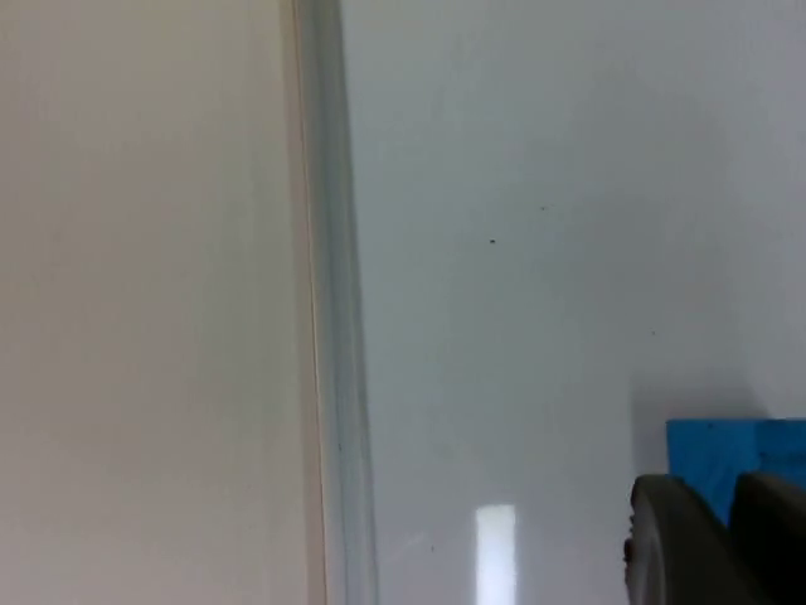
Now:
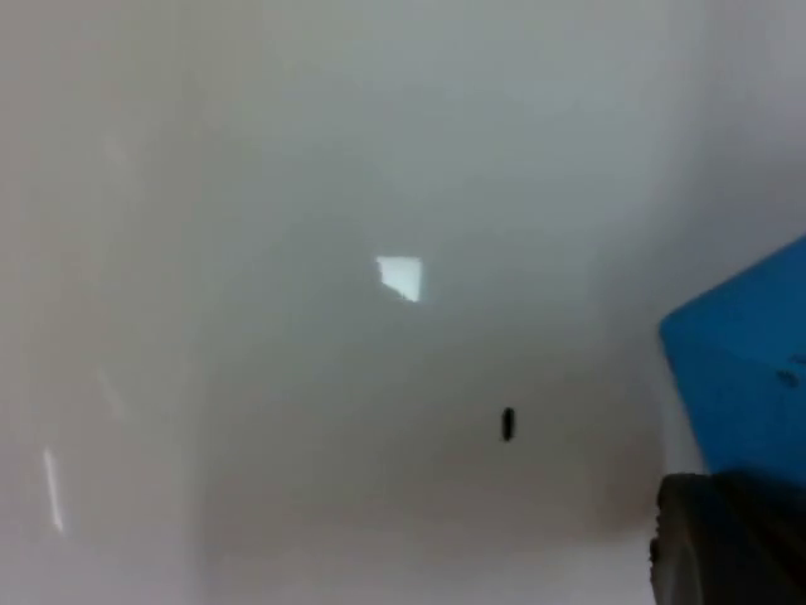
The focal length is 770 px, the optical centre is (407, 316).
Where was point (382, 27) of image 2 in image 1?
[563, 356]
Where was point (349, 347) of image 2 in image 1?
[568, 486]
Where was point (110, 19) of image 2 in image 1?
[471, 367]
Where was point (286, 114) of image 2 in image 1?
[532, 393]
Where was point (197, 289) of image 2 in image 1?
[508, 464]
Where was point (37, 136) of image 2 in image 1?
[451, 411]
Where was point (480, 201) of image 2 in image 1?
[612, 420]
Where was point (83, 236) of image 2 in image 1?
[468, 446]
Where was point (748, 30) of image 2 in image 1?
[713, 338]
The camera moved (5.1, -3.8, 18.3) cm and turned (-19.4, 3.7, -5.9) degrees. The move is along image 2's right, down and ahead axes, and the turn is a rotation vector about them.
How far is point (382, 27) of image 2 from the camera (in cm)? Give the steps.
Match in image 1: (563, 356)
Lens distortion: small
Without the rotation = (563, 356) rotated by (19.4, -3.7, 5.9) degrees = (525, 105)
Parallax in x = 525 − 382 = 143 px
Pixels from centre = 525 − 407 = 118 px
Depth = (focal length × move right − pixels from centre × move ahead) ÷ parallax = (770 × 5.1 − 118 × 18.3) ÷ 143 = (3927 − 2159.4) ÷ 143 = 1767.6 ÷ 143 = 12.4 cm
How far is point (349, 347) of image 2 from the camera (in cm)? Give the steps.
Match in image 1: (568, 486)
Lens distortion: small
Without the rotation = (568, 486) rotated by (19.4, -3.7, 5.9) degrees = (509, 235)
Parallax in x = 509 − 349 = 160 px
Pixels from centre = 509 − 407 = 102 px
Depth = (focal length × move right − pixels from centre × move ahead) ÷ parallax = (770 × 5.1 − 102 × 18.3) ÷ 160 = (3927 − 1866.6) ÷ 160 = 2060.4 ÷ 160 = 12.9 cm
